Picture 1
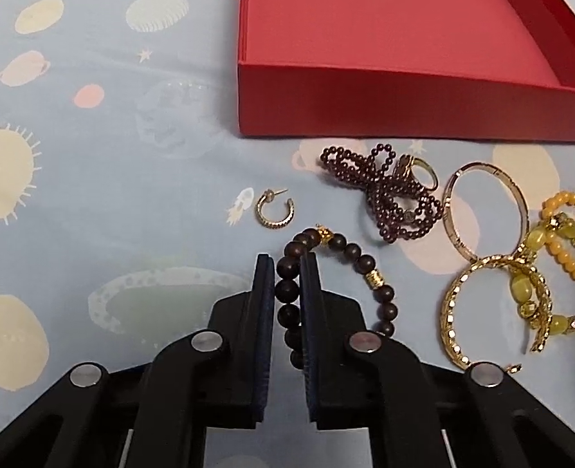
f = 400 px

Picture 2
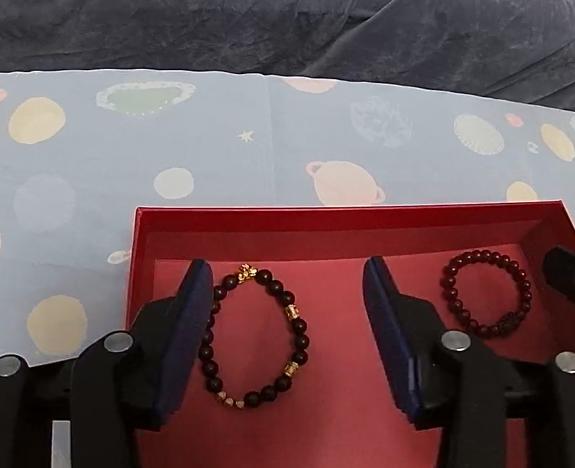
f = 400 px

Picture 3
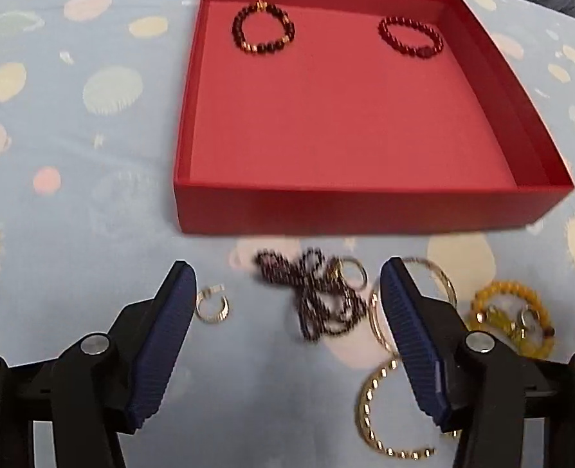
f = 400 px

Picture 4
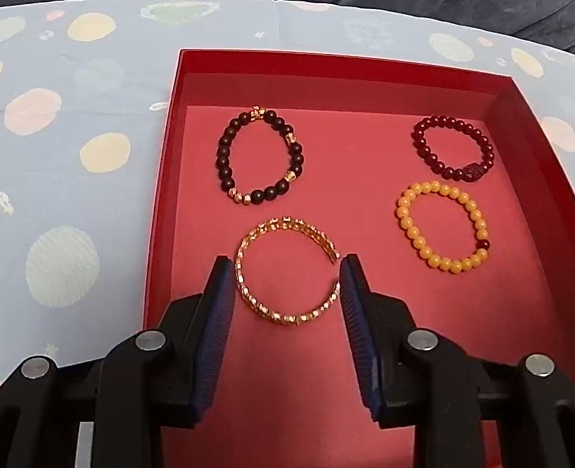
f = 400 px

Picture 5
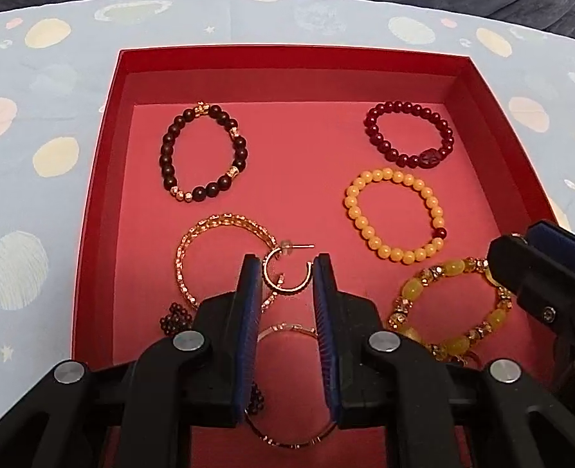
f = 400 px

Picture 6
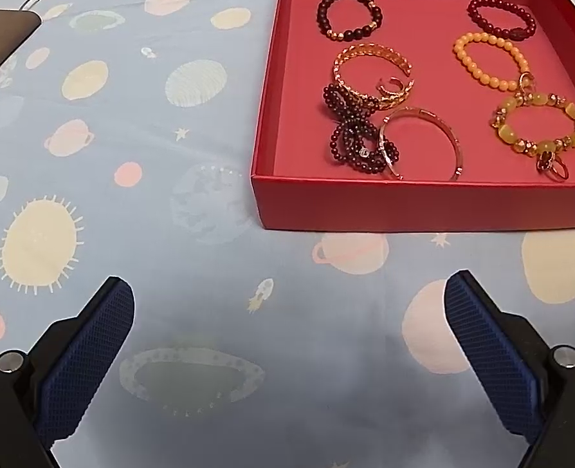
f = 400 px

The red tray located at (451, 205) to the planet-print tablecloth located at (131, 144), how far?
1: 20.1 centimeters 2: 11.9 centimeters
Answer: 1
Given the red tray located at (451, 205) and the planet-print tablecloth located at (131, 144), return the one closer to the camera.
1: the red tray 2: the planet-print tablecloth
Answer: 1
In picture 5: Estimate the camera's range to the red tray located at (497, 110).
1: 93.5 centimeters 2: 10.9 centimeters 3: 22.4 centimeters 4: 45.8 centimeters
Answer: 3
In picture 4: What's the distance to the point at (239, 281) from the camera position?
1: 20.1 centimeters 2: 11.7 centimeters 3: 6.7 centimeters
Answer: 1
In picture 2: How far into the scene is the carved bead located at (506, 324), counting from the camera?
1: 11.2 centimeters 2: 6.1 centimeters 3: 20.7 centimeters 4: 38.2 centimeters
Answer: 3
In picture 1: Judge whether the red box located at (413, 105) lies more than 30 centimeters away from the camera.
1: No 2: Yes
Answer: 1
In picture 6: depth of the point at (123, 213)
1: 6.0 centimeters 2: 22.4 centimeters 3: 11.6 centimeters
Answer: 2
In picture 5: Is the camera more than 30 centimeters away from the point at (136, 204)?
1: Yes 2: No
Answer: 2
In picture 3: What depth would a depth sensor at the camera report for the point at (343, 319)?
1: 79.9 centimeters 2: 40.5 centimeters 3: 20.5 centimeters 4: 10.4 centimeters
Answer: 3
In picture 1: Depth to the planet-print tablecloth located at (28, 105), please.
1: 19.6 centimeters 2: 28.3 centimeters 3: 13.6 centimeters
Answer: 1
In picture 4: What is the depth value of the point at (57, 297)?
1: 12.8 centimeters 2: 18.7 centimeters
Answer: 2
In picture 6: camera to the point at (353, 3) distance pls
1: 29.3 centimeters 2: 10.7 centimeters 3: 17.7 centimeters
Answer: 1
